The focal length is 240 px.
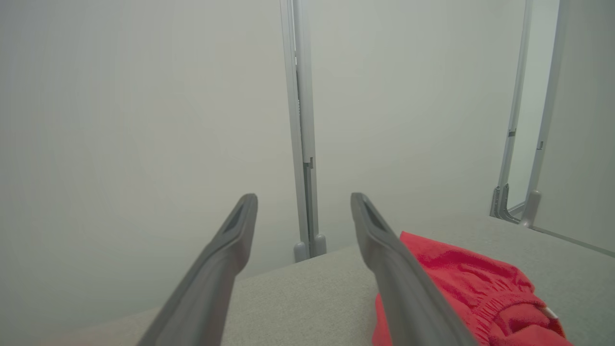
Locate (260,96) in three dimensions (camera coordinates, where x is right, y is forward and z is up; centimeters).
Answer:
(-11.7, 57.3, 21.2)

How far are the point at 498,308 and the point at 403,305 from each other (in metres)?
0.238

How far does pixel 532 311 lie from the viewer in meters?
0.213

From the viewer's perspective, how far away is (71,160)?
442 mm

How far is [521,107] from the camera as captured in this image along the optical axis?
0.957 meters

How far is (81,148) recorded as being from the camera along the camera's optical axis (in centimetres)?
44.5

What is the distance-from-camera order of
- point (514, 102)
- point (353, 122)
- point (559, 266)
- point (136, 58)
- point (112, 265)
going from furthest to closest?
point (514, 102) > point (353, 122) > point (112, 265) > point (136, 58) > point (559, 266)

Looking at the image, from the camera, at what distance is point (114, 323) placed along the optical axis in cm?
32.5

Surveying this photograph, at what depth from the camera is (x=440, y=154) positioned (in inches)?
33.96

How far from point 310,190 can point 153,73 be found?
467mm

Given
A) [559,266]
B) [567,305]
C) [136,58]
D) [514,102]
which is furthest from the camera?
[514,102]

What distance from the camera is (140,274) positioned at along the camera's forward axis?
542 millimetres

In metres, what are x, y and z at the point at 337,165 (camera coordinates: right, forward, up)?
(0.088, 0.716, 0.056)

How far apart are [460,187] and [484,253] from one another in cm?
61.2

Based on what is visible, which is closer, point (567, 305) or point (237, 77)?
point (567, 305)

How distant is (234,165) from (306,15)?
418 mm

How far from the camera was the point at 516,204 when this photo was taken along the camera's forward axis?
103.4cm

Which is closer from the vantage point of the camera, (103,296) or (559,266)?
(559,266)

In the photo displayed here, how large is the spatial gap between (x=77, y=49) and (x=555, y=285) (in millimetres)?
904

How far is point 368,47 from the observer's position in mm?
660

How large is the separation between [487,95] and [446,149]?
0.271m

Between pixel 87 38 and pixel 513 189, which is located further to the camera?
pixel 513 189

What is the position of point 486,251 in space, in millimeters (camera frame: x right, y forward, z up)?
(332, 428, -126)
